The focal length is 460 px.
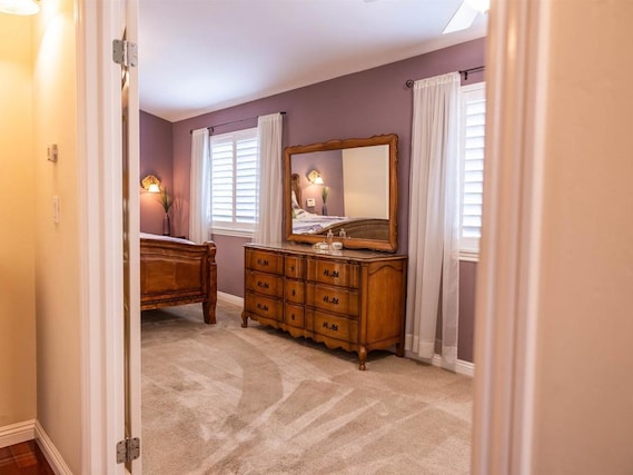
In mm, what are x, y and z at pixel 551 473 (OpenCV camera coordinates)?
(330, 332, 654)

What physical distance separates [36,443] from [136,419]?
964mm

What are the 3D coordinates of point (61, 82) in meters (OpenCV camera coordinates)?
(-1.03, -0.62, 1.82)

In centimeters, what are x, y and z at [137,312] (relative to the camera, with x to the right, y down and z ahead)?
(-70, 29, 176)

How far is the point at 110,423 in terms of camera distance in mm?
1694

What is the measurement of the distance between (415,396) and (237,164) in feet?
12.8

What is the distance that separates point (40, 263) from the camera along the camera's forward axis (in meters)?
2.22

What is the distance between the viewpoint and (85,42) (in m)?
1.61

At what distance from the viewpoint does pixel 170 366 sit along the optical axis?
11.7 feet

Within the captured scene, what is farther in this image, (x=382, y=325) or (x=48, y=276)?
(x=382, y=325)

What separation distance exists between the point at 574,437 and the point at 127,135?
5.45ft

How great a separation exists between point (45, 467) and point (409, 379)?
7.74ft

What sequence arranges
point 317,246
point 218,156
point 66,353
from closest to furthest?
point 66,353 < point 317,246 < point 218,156

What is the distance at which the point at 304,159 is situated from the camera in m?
4.88

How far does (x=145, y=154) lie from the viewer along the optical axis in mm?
6946

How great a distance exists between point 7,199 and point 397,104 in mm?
3008

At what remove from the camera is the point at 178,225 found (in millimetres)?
7153

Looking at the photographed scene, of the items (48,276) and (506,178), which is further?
(48,276)

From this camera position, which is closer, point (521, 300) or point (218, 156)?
point (521, 300)

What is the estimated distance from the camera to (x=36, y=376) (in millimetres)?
2377

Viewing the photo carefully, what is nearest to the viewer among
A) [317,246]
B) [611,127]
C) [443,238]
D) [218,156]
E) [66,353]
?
[611,127]

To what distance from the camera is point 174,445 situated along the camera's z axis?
2.36 metres

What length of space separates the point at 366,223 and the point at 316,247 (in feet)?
1.79
